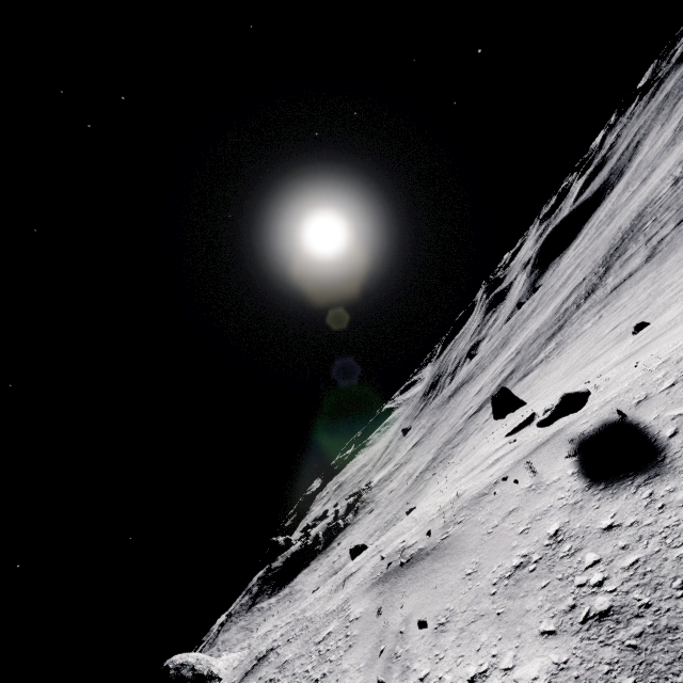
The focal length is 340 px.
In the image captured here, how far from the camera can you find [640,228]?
63.5 feet

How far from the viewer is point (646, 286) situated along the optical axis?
1198cm

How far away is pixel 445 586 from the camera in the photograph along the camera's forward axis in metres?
2.36

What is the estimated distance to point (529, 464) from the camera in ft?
10.1

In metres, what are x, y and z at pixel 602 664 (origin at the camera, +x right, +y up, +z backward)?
(0.90, -1.11, -1.17)

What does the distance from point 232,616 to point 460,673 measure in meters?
44.3

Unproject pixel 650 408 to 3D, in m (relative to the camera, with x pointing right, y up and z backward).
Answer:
(2.17, -0.47, -2.40)

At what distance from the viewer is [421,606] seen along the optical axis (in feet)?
7.75

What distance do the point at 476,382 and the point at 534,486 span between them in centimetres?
3467

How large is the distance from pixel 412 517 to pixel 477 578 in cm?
319

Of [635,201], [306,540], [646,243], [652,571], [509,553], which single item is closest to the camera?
[652,571]

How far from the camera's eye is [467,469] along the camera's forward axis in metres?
5.76

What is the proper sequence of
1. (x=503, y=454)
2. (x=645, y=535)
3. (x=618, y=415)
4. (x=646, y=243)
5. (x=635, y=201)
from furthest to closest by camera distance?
(x=635, y=201), (x=646, y=243), (x=503, y=454), (x=618, y=415), (x=645, y=535)

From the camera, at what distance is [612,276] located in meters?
17.9

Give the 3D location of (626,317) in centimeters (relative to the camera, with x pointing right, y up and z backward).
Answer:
(892, 75, -1067)

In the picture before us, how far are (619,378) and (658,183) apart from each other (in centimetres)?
2935

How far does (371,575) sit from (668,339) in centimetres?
415

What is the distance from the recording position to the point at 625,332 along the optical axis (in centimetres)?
947

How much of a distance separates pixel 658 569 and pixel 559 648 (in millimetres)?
493

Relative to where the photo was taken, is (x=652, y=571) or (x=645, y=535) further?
(x=645, y=535)

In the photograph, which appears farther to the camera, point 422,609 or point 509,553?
point 422,609

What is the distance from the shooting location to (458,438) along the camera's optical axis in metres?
22.3

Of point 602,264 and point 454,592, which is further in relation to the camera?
point 602,264
